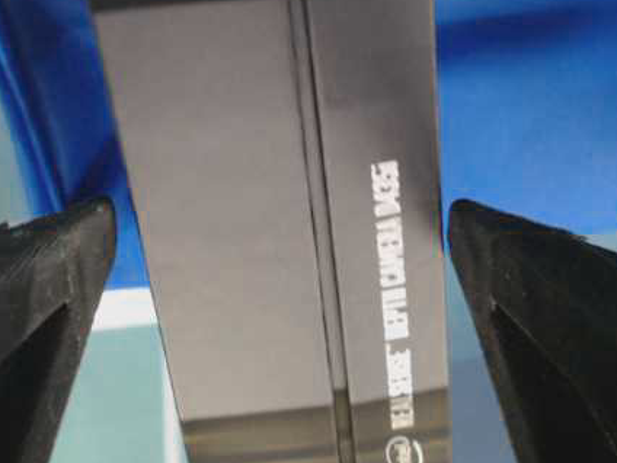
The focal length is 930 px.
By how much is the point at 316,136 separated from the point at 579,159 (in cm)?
13.8

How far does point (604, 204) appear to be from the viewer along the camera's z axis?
279 mm

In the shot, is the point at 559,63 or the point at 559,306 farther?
the point at 559,63

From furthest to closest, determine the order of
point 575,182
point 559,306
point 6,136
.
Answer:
point 575,182, point 6,136, point 559,306

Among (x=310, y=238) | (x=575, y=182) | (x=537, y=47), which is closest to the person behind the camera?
(x=310, y=238)

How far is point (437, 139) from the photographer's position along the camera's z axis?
0.157 metres

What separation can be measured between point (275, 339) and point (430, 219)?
37 millimetres

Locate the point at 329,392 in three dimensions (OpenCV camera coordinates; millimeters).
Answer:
(4, 31, 183)

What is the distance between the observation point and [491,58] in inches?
9.87

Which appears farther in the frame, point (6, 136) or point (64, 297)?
point (6, 136)

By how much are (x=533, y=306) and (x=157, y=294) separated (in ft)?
0.233

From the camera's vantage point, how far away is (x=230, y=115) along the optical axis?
0.151m

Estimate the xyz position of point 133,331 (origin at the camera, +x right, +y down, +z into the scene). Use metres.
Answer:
(-0.059, 0.034, 0.313)

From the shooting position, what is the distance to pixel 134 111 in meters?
0.148

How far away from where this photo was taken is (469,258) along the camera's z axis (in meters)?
0.153

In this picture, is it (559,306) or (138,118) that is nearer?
(559,306)

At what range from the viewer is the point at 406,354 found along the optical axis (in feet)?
0.593

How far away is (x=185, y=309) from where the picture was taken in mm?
169

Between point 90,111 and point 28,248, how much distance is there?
0.389ft

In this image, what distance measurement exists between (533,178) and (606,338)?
0.569ft

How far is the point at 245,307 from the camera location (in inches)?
6.71

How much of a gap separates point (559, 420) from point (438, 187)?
0.047 m

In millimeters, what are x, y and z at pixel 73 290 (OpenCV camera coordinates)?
(-37, 9, 144)
